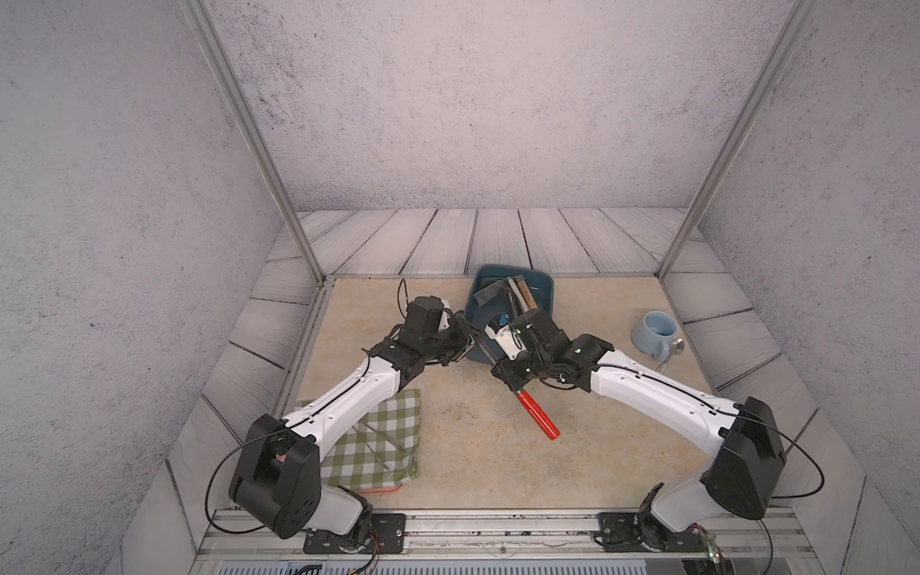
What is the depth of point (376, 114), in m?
0.88
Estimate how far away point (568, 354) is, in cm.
57.7
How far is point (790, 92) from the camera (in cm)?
76.4
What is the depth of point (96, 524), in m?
0.53
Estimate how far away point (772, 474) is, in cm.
45.3
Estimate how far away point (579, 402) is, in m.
0.94
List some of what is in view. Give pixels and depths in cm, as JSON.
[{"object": "aluminium front rail", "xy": [739, 531], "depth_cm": 76.5}]
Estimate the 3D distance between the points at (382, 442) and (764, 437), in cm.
73.3
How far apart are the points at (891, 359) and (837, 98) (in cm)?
47.5
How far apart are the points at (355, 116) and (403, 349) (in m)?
0.61
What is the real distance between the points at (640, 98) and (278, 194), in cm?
95.9
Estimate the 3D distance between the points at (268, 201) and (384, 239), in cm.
33.4
